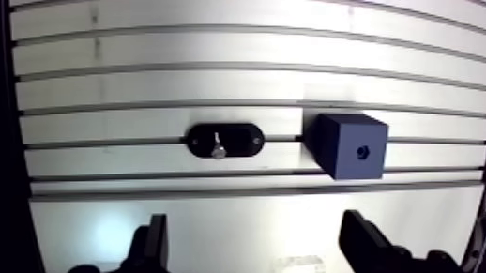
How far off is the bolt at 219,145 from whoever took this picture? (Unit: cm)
44.5 centimetres
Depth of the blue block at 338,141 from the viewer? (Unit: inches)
16.6 inches
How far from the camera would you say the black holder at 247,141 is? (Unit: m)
0.473 metres
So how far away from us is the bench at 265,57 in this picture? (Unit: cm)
44.7 centimetres
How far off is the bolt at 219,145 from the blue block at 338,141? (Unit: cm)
15.1 centimetres
